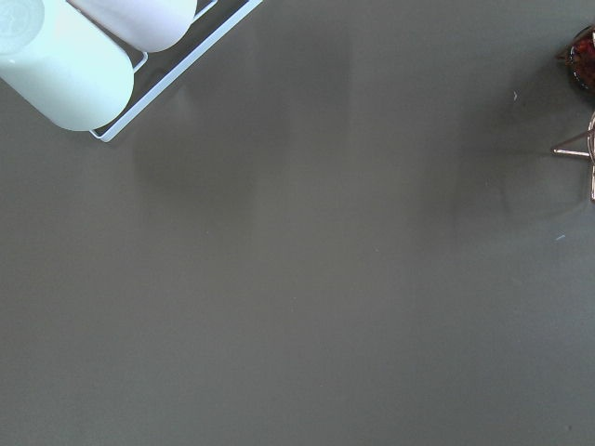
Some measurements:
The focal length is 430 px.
> So how far away from us is the surface at (9, 184) in this picture?
40 centimeters
> Which of the surface at (63, 56) and the surface at (272, 116) is at the greater distance from the camera?
the surface at (272, 116)
> From the camera, how far is the surface at (75, 330)?
39 centimeters
> Let me know the depth of the surface at (293, 245).
40 centimeters
> Is the surface at (118, 384) less than 18 centimeters out from the lens?
no
> distance camera the surface at (365, 259)
39 centimeters
